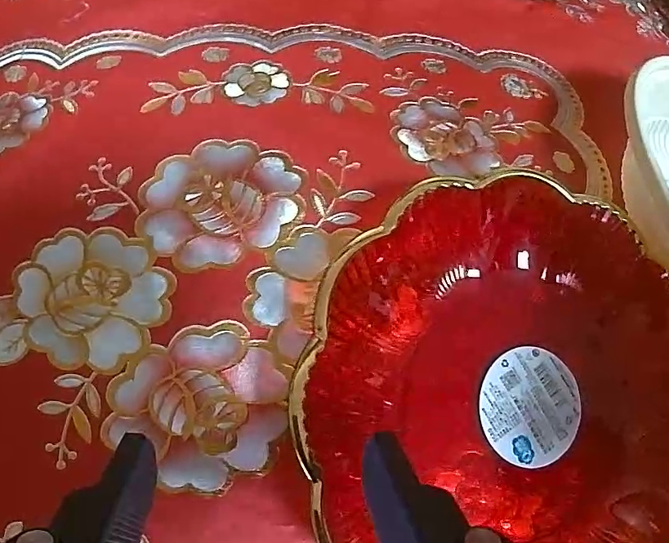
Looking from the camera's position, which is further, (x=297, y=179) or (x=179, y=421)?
(x=297, y=179)

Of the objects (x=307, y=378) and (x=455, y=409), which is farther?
(x=455, y=409)

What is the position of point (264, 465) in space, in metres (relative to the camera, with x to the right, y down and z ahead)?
(-0.021, 0.061, 0.150)

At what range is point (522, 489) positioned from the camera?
15.5cm

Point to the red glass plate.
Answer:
(512, 367)

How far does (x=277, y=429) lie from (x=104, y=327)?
0.07 metres

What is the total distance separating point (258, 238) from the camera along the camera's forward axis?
0.590ft

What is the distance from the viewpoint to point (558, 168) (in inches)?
8.35

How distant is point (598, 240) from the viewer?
17.5 centimetres

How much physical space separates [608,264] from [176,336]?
163 mm

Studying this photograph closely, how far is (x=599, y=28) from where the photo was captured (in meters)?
0.27

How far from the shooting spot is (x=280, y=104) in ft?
0.67

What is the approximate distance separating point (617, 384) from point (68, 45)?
0.957ft

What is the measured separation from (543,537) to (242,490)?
0.353ft

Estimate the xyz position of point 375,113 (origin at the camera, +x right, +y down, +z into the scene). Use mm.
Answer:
(19, -68, 209)

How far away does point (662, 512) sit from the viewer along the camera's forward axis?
141mm

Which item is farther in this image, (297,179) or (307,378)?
(297,179)

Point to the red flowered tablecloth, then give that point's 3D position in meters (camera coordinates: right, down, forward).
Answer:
[202, 286], at (-0.046, 0.005, 0.170)

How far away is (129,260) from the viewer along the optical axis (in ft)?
0.56
